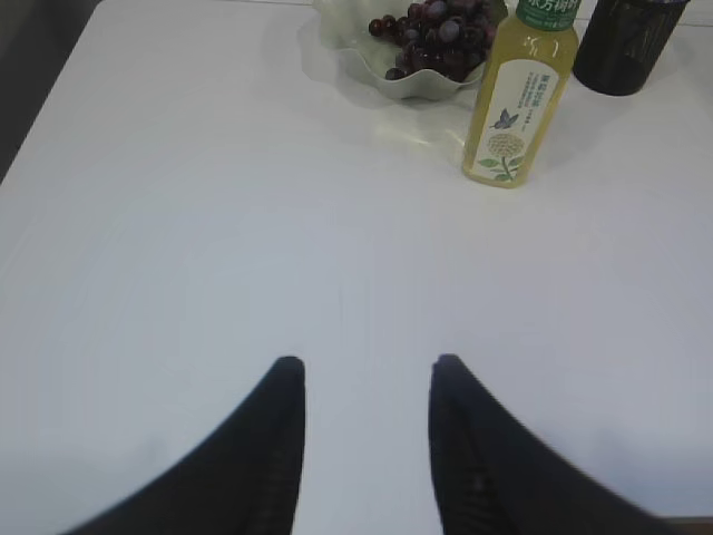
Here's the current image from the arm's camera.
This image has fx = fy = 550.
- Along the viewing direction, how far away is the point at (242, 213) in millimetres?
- 431 millimetres.
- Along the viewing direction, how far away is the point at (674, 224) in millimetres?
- 441 millimetres.
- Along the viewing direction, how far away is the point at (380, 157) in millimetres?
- 476 millimetres.
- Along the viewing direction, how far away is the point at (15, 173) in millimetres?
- 448 millimetres.
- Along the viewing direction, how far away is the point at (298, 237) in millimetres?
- 418 millimetres.
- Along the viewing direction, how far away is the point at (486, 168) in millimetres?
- 442 millimetres.
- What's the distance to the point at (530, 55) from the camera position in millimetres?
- About 363 millimetres.
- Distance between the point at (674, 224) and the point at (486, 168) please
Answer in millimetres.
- Straight line: 156 millimetres.
